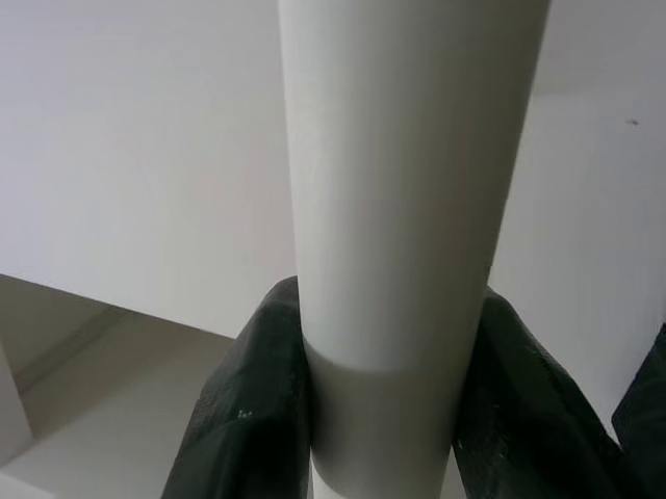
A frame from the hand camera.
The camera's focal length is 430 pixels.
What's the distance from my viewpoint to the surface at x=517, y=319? It's about 7.2 cm away.
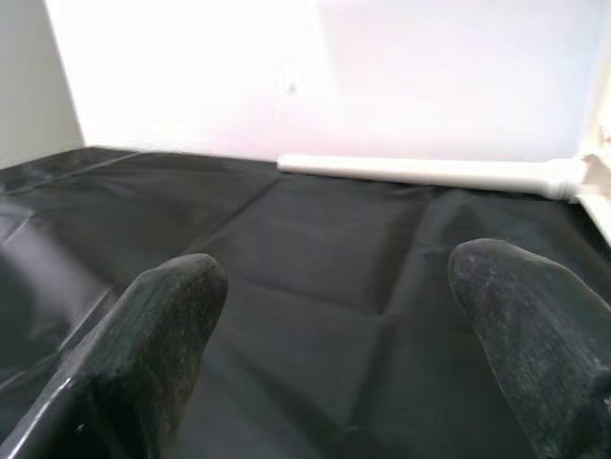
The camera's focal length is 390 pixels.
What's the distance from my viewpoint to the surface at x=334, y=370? It's about 22.8 cm away.
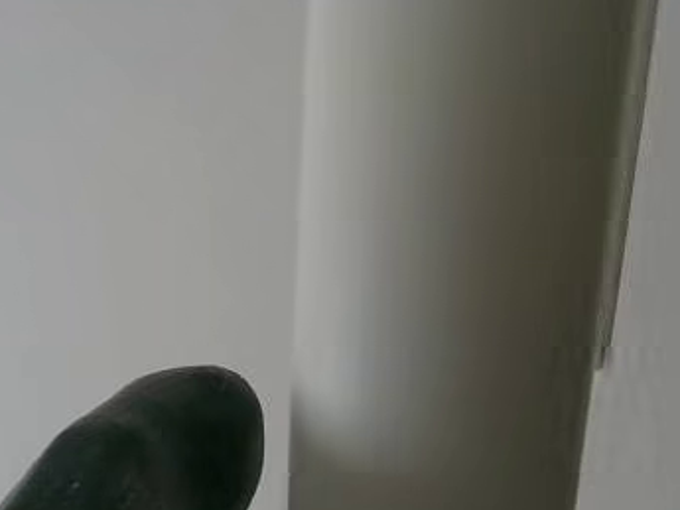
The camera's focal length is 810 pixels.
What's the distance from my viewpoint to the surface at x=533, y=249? It's about 8.2 cm away.
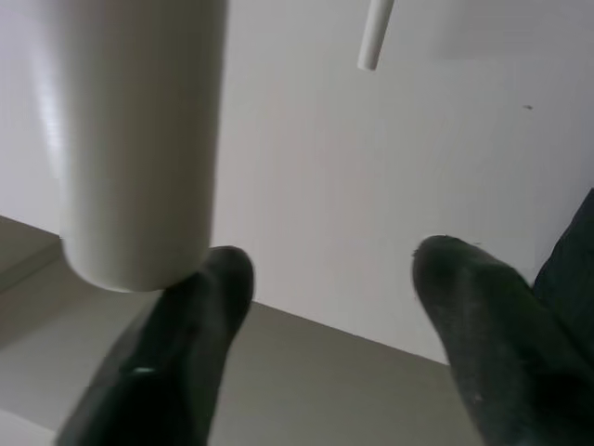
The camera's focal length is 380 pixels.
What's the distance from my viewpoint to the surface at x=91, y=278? It's about 6.6 cm away.
